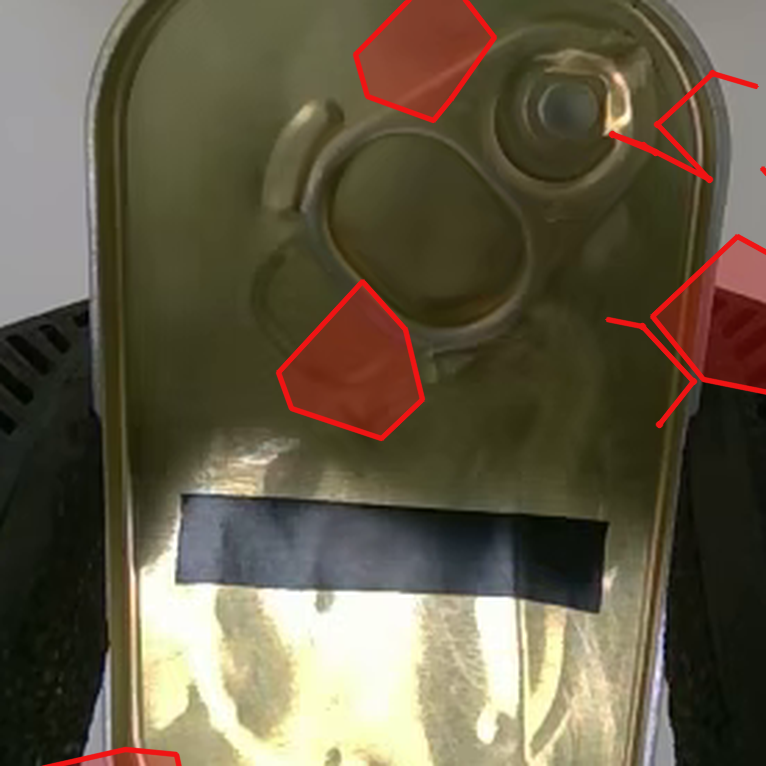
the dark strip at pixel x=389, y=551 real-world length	0.039 m
